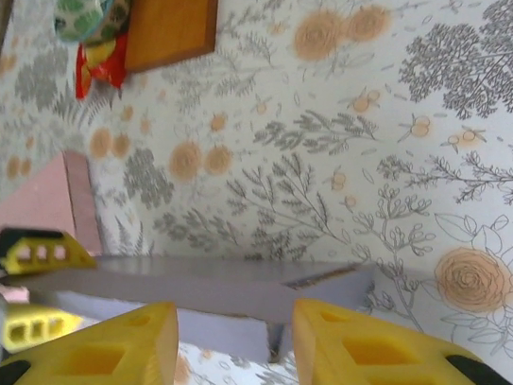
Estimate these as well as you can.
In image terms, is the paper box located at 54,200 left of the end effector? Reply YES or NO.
YES

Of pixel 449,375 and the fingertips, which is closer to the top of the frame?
the fingertips

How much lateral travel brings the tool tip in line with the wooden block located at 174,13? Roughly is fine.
left 6 centimetres

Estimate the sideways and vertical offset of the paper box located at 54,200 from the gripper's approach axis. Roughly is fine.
left 21 centimetres, down 14 centimetres

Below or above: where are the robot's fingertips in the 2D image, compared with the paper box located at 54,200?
below

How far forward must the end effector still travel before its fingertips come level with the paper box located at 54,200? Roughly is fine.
about 32 centimetres

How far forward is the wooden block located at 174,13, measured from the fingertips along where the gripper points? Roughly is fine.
about 37 centimetres

